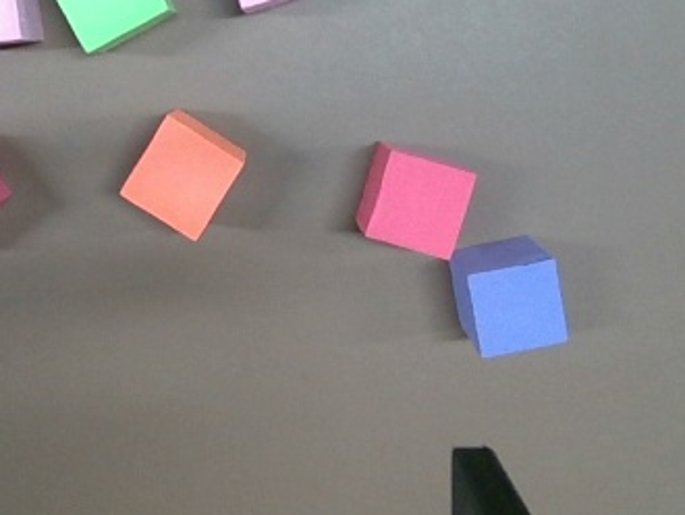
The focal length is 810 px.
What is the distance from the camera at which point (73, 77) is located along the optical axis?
0.549m

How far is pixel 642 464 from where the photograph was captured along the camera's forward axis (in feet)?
2.137

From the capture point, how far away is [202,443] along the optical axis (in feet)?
2.048

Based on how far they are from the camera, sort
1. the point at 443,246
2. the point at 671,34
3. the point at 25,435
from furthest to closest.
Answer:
the point at 25,435 > the point at 671,34 > the point at 443,246

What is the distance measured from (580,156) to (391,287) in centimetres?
16.5

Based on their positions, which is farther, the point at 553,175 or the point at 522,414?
the point at 522,414

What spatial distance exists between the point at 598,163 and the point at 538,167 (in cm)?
4.3

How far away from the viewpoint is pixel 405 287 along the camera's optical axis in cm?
60.5

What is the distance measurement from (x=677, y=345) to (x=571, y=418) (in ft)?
0.312

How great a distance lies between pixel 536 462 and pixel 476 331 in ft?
0.500

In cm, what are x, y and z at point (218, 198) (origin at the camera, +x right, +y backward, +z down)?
(-8.0, -51.7, -3.9)

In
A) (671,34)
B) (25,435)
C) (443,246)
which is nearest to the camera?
(443,246)

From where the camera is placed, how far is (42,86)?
1.801 feet

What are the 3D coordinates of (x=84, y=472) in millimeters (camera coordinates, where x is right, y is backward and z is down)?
(-200, -623, 165)

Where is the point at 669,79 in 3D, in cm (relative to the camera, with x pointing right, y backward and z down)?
(23.1, -57.9, -12.7)

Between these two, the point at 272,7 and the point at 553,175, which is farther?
the point at 553,175

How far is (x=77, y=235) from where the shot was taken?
0.578 metres

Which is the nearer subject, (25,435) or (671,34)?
(671,34)

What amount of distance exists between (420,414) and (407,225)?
6.73 inches

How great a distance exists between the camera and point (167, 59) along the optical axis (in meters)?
0.551

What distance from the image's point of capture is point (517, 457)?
0.644 metres

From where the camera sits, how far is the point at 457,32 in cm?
56.0

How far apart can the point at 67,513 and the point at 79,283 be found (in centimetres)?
18.6
